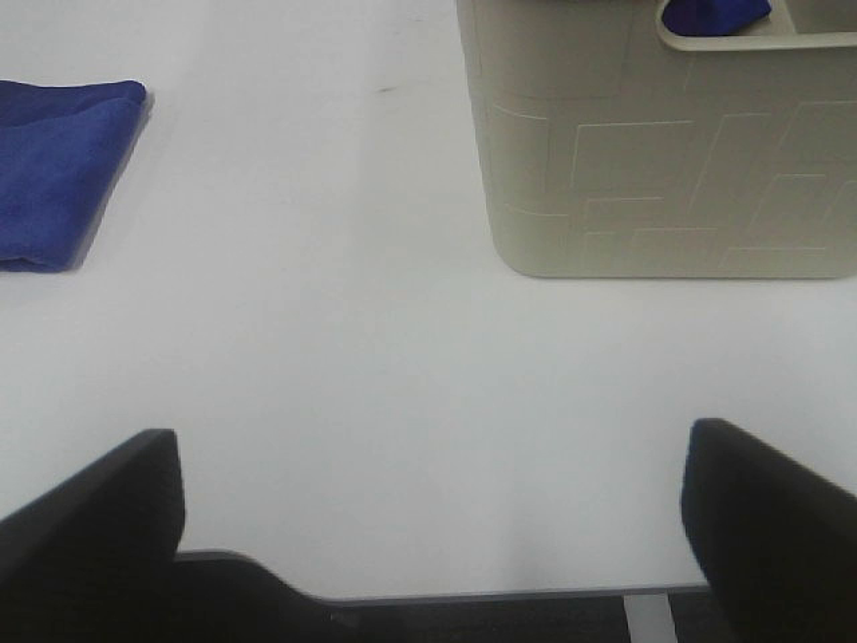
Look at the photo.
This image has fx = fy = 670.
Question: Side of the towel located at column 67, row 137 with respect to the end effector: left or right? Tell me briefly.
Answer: Going by the photo, left.

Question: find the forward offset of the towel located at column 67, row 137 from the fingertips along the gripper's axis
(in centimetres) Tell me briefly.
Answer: Something like 37.6 cm.

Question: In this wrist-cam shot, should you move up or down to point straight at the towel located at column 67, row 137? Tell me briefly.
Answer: Up, in the image.

